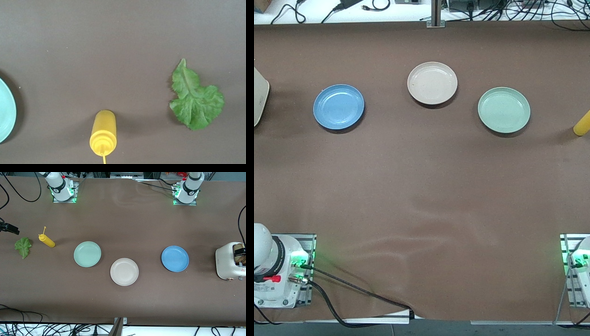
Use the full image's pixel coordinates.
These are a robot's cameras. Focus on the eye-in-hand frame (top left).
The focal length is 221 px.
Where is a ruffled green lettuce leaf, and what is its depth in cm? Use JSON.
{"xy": [197, 100], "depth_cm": 50.9}
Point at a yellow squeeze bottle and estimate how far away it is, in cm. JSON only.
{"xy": [103, 133], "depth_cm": 38.3}
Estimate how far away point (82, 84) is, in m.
0.500
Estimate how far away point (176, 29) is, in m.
0.476
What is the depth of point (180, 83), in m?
0.499
